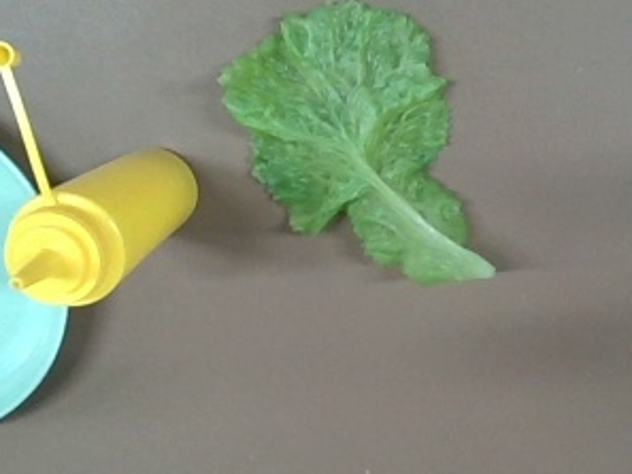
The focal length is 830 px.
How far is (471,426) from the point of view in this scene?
490 mm

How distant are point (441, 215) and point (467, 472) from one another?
0.168 m

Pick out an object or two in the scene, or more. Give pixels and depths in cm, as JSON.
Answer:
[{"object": "yellow squeeze bottle", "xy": [105, 226], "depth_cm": 34.1}]

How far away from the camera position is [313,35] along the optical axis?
17.21 inches

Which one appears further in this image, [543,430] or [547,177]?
[543,430]

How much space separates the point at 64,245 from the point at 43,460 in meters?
0.247

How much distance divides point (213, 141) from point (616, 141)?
0.223 metres

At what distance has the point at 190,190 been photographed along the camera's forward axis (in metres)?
0.457

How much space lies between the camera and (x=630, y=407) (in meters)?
0.478

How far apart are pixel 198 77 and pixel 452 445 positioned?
261 millimetres

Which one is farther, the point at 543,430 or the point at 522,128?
the point at 543,430

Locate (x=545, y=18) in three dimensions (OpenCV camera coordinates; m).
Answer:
(0.123, -0.117, 0.434)

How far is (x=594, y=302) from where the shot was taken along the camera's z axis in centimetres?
46.6

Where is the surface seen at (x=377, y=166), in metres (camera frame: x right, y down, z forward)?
(0.034, -0.038, 0.446)

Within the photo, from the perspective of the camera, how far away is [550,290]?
46.7 centimetres

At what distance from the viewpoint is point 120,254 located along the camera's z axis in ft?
1.129

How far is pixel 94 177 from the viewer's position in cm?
37.7
